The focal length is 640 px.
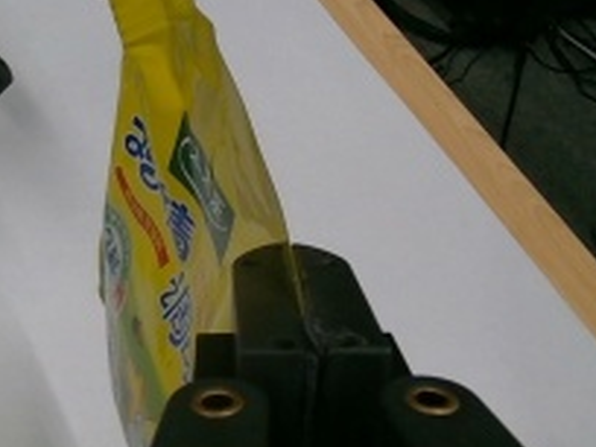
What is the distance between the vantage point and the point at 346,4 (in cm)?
61.8

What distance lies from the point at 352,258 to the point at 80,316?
0.184 m

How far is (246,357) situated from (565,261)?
48.2 cm

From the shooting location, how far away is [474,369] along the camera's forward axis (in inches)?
16.44

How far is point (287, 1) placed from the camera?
0.569 meters

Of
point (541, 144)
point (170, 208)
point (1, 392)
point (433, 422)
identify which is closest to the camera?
point (433, 422)

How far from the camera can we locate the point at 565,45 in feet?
6.190

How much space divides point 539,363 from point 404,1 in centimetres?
150.3

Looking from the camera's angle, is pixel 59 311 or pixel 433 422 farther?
pixel 59 311

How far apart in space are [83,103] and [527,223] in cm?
35.4

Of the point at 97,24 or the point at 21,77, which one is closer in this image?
the point at 21,77

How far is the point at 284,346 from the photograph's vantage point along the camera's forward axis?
0.270ft

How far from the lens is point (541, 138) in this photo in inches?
64.42

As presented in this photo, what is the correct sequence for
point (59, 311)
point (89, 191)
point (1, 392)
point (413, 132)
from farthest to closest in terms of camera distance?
point (413, 132) > point (89, 191) > point (59, 311) > point (1, 392)

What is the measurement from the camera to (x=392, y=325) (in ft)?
1.370

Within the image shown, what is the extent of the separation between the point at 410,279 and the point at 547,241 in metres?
0.143

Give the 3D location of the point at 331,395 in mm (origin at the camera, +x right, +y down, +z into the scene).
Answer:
(4, 22, 81)

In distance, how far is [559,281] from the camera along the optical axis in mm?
497

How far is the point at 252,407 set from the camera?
2.76 inches

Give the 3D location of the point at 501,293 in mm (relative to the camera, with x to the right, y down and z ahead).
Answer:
(140, 50, 459)

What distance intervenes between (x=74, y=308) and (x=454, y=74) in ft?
4.850

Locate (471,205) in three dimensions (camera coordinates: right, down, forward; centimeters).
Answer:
(12.9, -1.3, 49.6)

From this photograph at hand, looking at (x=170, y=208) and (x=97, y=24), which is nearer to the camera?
(x=170, y=208)
